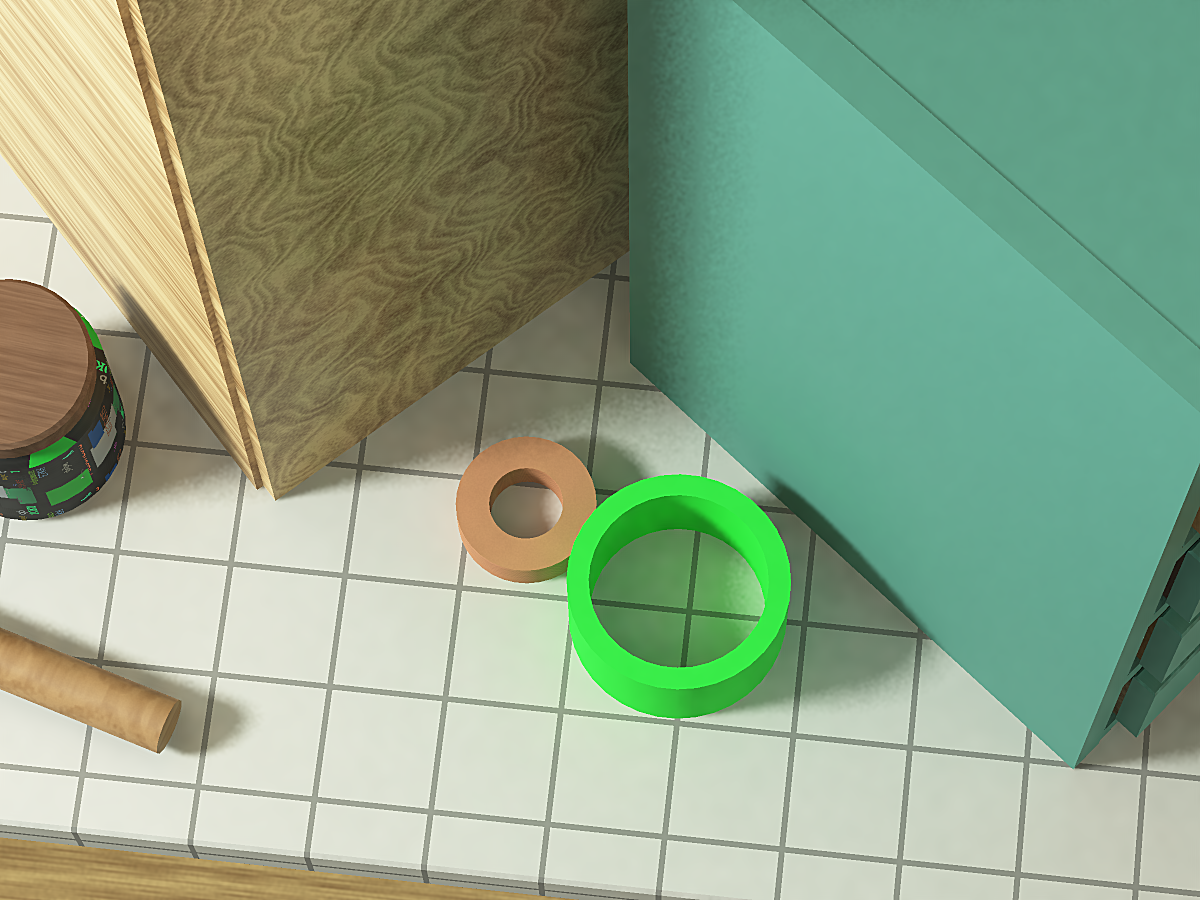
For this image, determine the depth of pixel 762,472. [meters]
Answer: roughly 1.77 metres
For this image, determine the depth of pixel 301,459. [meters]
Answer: roughly 1.76 metres
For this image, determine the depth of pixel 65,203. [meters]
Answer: roughly 1.74 metres
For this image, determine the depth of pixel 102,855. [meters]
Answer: roughly 2.70 metres
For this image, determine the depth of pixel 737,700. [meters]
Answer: roughly 1.75 metres
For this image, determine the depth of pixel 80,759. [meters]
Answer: roughly 1.75 metres
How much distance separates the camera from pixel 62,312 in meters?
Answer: roughly 1.71 metres
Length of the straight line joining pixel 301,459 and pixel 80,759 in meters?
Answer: roughly 0.16 metres
